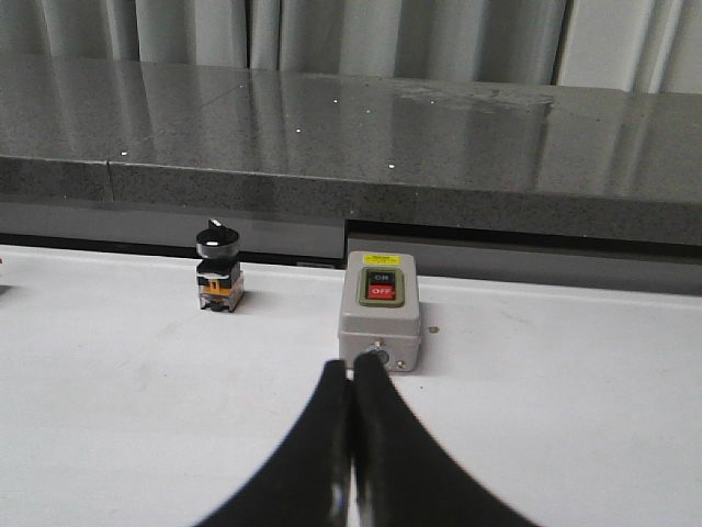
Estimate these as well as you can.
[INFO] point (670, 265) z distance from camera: 510 millimeters
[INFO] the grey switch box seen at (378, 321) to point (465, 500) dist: 313 millimeters
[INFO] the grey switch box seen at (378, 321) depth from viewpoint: 377 millimeters
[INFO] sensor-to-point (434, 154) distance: 579 millimeters
